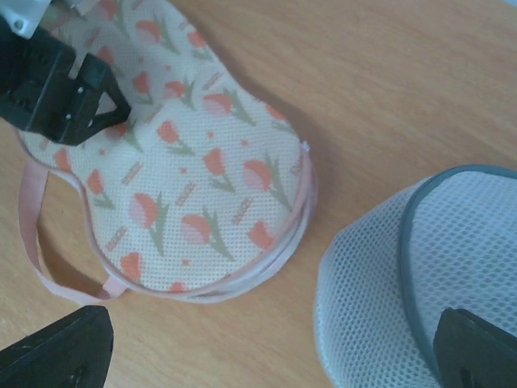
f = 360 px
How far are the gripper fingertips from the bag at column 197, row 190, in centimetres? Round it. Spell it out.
Twenty-one centimetres
